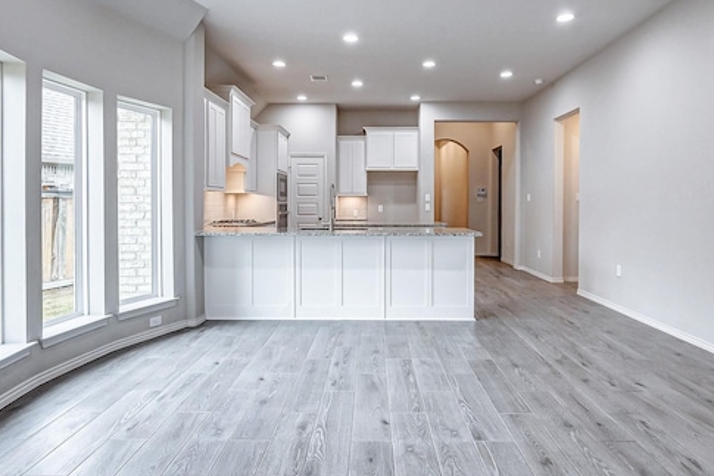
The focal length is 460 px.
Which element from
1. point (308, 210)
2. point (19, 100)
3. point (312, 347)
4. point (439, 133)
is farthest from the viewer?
point (439, 133)

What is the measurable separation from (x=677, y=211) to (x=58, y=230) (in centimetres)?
493

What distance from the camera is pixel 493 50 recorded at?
5.10 meters

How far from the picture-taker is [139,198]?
4131mm

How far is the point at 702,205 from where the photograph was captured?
3516 millimetres

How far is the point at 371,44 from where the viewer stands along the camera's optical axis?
4.96 metres

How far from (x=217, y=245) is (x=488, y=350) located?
9.01 ft

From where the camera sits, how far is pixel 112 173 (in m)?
3.67

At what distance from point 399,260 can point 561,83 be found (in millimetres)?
3750

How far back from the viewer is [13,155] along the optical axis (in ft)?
9.57

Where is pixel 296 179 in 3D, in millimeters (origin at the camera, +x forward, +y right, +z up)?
(7910, -1021, 1018)

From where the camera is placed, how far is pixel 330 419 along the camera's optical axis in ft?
8.07

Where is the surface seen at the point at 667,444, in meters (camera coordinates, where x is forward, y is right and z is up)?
(2.12, 1.46, -0.97)

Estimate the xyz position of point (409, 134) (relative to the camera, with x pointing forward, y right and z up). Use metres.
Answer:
(7.89, 0.93, 1.80)

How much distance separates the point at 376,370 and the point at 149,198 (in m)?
2.57

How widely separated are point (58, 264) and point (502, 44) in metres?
4.65

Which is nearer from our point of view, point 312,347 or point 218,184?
point 312,347

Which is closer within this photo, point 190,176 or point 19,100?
point 19,100

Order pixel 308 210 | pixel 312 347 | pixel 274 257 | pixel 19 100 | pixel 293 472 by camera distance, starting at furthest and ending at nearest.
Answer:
1. pixel 308 210
2. pixel 274 257
3. pixel 312 347
4. pixel 19 100
5. pixel 293 472

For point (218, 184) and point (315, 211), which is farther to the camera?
point (315, 211)

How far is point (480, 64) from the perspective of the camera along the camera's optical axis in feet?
18.3

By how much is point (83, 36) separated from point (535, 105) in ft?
20.3

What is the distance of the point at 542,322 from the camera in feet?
14.6
